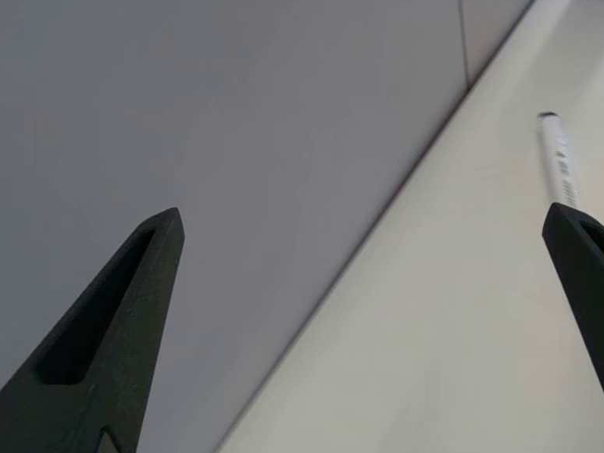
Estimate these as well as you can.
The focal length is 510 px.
**dist the point at (9, 161) to the point at (505, 430), in m? Number only.**
0.259

**Work out how far the point at (5, 365) is from the camera's viewpoint. Measure in m. Number only.**
0.197

**What's the additional depth of the point at (582, 27) compared with the point at (9, 161), in m? Number only.**
0.249

**How far away does the point at (416, 366) sit from the point where this was shot, in m? Number only.**
0.298

**Can you measure the point at (5, 365) to the point at (324, 314), in m? Number only.**
0.195

**What is the depth value of the point at (6, 318), in m? Number only.**
0.193

